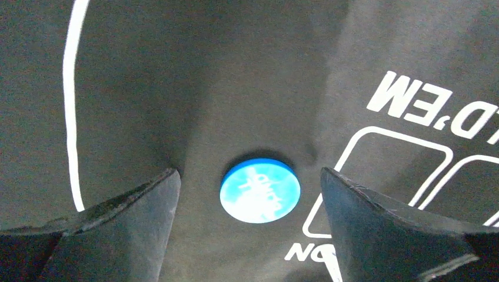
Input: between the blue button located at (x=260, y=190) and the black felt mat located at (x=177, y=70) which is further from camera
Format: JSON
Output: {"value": "blue button"}
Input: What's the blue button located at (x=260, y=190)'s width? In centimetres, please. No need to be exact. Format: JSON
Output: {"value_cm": 5}
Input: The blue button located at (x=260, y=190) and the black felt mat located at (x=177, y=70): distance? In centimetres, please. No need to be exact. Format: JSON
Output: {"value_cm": 8}
